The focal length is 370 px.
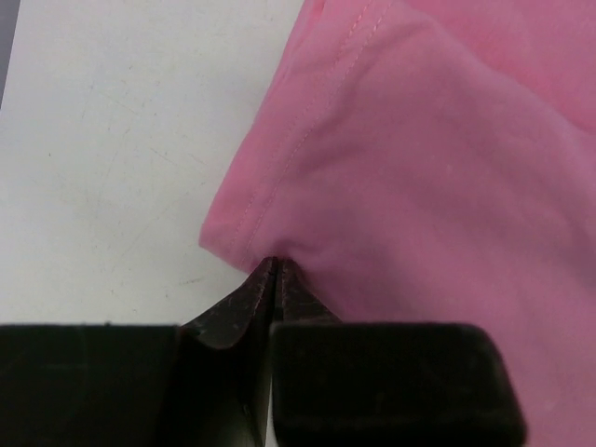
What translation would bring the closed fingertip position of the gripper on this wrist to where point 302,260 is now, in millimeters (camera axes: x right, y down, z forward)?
(10, -3, -1)

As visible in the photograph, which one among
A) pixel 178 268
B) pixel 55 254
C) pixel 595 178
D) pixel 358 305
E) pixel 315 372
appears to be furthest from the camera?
pixel 55 254

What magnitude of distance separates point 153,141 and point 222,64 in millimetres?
51

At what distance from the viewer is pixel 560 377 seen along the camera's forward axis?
118 millimetres

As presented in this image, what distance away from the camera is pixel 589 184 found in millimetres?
107

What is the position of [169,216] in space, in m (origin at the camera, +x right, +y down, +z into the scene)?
(-0.059, -0.005, 0.178)

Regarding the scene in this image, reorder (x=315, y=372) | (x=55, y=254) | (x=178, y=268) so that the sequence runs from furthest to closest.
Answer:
(x=55, y=254), (x=178, y=268), (x=315, y=372)

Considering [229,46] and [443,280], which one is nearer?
[443,280]

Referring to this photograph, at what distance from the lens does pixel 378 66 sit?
0.417 ft

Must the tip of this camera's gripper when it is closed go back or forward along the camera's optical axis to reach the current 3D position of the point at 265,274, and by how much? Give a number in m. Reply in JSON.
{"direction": "back", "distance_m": 0.025}

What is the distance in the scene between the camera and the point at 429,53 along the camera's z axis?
11.9cm

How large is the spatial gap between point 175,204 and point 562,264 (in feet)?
0.510

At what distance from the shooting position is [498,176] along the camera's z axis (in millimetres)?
118

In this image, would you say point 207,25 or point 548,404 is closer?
point 548,404

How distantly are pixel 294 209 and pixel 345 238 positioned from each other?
24 millimetres

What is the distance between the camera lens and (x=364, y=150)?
13.4cm

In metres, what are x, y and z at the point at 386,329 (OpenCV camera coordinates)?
(0.009, 0.010, 0.035)

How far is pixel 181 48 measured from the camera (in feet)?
0.534

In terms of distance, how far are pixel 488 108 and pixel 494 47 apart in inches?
0.76

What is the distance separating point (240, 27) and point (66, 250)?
0.527 feet

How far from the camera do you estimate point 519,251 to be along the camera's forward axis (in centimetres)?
11.9

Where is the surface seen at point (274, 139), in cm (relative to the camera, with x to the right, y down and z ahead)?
(-0.7, -3.6, 14.8)

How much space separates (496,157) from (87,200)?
19.8 cm

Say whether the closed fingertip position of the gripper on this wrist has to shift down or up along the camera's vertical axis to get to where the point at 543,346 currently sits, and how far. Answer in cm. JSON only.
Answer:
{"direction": "down", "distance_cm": 2.3}

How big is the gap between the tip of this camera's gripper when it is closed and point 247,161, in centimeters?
4.7

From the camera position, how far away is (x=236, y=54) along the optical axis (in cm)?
15.2
